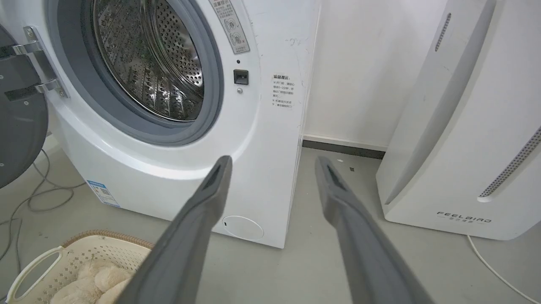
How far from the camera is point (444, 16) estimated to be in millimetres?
454

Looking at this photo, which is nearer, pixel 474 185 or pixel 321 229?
pixel 474 185

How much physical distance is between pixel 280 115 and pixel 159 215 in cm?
51.6

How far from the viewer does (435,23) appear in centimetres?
60.0

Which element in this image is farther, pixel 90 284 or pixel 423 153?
pixel 423 153

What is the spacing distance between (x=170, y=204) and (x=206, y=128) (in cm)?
29.1

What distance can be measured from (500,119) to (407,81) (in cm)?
37.1

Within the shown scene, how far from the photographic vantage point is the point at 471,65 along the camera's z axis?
38.6cm

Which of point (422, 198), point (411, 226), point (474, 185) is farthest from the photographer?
point (411, 226)

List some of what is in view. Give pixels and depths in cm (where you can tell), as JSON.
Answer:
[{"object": "cable", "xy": [498, 275]}, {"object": "basket", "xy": [80, 257], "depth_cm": 46.1}]

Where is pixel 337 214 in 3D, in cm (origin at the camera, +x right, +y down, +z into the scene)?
(2.7, 2.5, 8.2)

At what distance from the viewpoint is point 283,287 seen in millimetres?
518

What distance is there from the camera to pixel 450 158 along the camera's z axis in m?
0.47

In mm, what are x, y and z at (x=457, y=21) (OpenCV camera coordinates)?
(380, -263, 404)

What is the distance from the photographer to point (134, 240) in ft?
1.46

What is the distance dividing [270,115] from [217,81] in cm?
10.0

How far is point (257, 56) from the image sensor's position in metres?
0.29

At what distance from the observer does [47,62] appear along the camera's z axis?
0.39m
